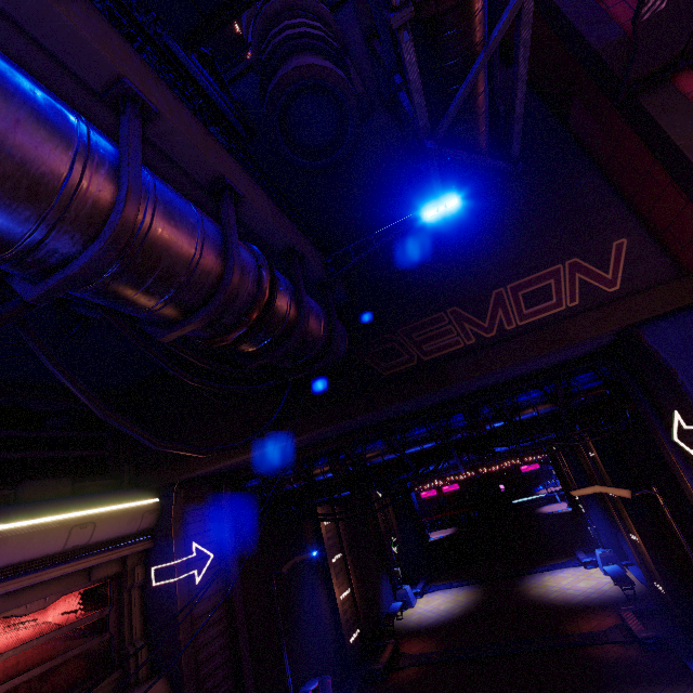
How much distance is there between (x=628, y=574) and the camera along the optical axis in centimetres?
1766

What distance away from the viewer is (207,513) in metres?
11.6

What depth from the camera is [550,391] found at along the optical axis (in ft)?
34.2

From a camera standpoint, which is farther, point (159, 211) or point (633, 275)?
point (633, 275)

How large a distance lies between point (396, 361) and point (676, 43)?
6999mm

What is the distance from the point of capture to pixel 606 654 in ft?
40.6

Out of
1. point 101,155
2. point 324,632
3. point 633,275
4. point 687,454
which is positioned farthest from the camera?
point 324,632

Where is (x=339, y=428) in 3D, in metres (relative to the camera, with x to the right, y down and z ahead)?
(-0.19, 2.25, 9.52)

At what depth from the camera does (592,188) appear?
7.85m

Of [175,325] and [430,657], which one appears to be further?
[430,657]

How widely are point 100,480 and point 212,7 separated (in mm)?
12782

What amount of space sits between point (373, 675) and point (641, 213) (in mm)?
19051

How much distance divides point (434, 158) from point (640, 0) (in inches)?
139

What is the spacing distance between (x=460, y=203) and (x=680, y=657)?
15.5 meters

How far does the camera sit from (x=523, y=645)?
1412 cm

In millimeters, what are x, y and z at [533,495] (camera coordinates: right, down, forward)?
(24814, 19779, 46031)

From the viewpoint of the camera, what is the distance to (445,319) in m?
8.25

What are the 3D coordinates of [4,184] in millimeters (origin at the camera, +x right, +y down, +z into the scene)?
(-2677, -1268, 2715)

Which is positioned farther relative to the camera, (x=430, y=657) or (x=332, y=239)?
(x=430, y=657)

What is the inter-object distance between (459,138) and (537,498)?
160 ft

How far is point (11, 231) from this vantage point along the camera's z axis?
293 cm

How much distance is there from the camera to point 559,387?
31.6ft

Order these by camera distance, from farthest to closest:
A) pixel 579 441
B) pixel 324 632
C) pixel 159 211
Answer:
pixel 324 632, pixel 579 441, pixel 159 211
